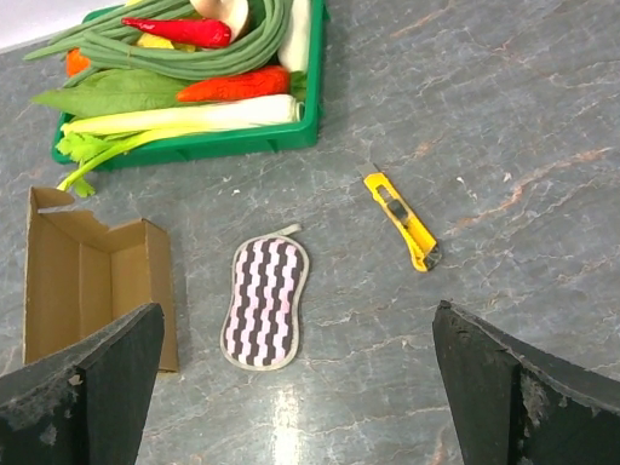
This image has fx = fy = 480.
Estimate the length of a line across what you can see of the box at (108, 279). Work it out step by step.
Real size ≈ 15.4 cm
Endpoints: (26, 275), (171, 283)
Size in the image = √((171 − 26)² + (283 − 275)²) = 145 px
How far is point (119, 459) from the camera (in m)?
0.114
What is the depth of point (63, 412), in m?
0.088
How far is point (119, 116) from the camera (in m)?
0.567
